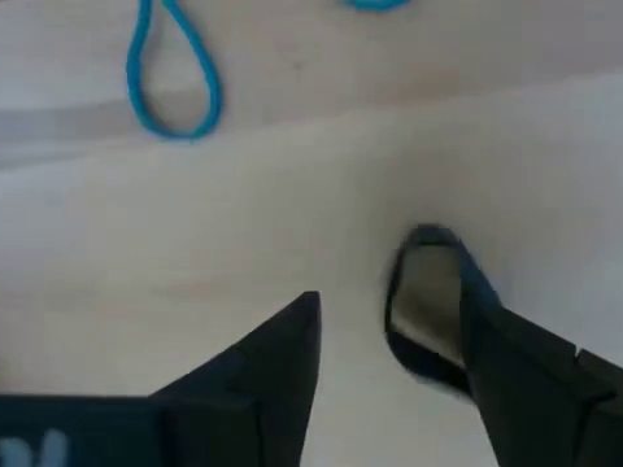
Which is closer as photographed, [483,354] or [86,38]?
[483,354]

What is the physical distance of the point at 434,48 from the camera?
10.5 cm

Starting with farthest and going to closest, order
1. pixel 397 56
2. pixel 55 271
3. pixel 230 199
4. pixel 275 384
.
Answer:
1. pixel 55 271
2. pixel 230 199
3. pixel 397 56
4. pixel 275 384

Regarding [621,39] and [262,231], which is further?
[262,231]

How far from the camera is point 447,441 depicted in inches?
5.45

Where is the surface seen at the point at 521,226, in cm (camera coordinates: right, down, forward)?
(5.8, -0.2, 11.3)

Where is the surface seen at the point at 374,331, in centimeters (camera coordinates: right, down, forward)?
(2.0, 3.1, 13.2)

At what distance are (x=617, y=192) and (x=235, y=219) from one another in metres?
0.107

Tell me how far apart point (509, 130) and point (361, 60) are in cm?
4.3

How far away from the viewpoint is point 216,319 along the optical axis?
0.474 ft

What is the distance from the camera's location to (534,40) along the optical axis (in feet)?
0.325

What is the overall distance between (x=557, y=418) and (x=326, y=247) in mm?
78

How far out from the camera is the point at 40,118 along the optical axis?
0.446 feet

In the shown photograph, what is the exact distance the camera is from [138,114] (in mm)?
126

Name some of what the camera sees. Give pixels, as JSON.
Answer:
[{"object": "dark band", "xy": [428, 305]}]

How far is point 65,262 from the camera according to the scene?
5.95 inches

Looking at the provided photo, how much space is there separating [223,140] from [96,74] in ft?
0.140

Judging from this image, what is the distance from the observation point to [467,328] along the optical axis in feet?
0.313
